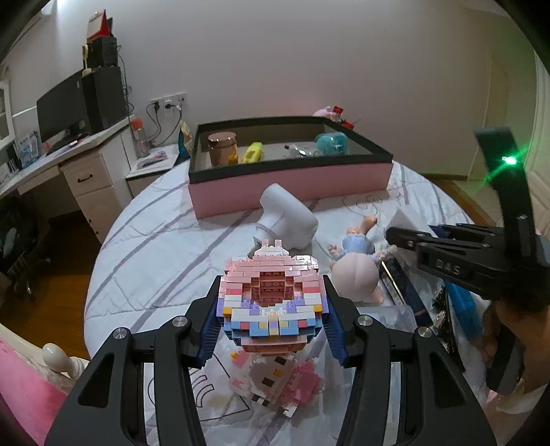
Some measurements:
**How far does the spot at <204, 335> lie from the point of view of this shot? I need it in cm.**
7

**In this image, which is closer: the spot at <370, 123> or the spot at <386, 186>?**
spot at <386, 186>

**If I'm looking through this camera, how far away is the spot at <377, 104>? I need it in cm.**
131

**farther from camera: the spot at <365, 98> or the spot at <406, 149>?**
spot at <406, 149>

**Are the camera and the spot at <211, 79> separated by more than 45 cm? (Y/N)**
Y

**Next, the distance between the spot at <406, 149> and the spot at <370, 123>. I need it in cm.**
54

